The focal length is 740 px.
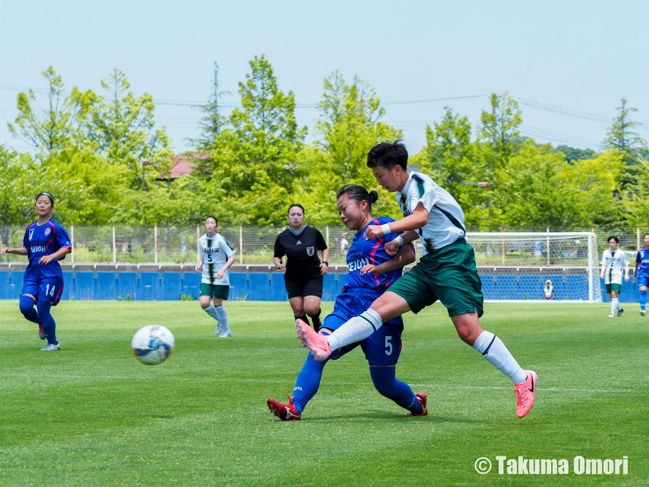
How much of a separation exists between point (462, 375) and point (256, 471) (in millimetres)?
4601

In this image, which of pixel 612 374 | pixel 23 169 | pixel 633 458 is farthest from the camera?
pixel 23 169

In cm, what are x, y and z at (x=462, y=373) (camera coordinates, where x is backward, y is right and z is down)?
(-816, 152, 142)

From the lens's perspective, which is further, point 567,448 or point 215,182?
point 215,182

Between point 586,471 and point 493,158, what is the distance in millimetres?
44727

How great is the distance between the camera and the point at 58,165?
1725 inches

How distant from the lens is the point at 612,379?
7.42m

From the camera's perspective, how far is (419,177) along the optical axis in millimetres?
5262

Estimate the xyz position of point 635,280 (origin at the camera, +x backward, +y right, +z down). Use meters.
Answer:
(-28.62, 12.01, 1.45)

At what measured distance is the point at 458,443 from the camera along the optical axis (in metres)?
4.49

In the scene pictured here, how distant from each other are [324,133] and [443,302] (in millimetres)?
34643

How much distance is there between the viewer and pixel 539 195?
40344 mm

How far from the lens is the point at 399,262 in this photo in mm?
5453

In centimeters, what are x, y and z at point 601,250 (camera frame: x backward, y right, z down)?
(-3522, 1317, 35)

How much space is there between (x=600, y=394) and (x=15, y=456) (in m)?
4.72

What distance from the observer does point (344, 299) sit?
564 centimetres

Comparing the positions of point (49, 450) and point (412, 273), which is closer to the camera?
point (49, 450)

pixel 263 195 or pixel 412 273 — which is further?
pixel 263 195

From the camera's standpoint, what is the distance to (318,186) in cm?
4022

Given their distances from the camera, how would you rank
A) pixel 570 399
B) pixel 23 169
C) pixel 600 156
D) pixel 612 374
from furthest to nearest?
pixel 600 156, pixel 23 169, pixel 612 374, pixel 570 399

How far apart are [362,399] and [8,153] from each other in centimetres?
4048

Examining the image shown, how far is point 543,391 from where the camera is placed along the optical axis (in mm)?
6688

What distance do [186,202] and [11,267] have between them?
395 inches
